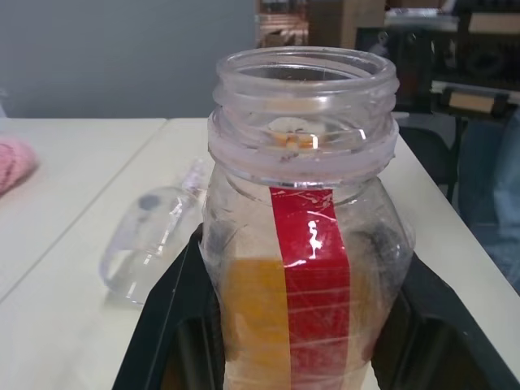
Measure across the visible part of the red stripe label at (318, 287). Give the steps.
Real span ≈ 1.1 cm
Opposite edges: (287, 291), (350, 284)
Span in pixels = √((350 - 287)² + (291 - 284)²) = 63 px
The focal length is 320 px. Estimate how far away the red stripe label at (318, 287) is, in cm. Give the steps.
Distance = focal length × real span / span in pixels = 320 × 1.1 / 63 = 5.6 cm
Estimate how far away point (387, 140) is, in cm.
6.4
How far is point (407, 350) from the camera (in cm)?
6.1
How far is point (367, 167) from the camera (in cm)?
6.3
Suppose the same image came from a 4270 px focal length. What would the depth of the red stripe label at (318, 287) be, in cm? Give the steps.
Distance = focal length × real span / span in pixels = 4270 × 1.1 / 63 = 74.6 cm
